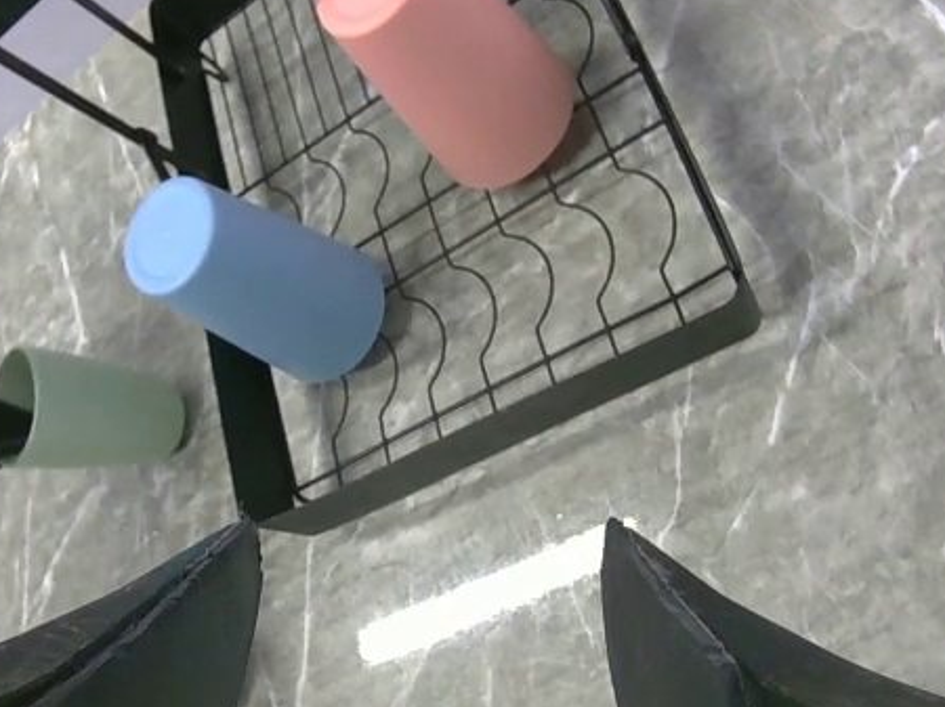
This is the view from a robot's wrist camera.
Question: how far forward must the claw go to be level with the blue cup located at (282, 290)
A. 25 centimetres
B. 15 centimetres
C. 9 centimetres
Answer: A

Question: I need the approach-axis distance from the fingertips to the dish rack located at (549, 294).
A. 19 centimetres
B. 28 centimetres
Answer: B

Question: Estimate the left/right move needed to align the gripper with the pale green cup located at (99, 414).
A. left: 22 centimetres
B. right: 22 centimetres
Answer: A

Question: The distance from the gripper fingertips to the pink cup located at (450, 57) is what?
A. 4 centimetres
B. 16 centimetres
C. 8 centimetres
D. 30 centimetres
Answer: D

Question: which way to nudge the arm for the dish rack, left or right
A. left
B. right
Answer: B

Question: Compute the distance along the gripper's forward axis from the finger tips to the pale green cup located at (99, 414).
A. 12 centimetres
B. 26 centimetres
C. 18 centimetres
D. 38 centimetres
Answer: B

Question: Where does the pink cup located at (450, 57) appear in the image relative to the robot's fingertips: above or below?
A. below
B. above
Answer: B

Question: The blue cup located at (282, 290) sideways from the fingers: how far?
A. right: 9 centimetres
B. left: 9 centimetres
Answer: B

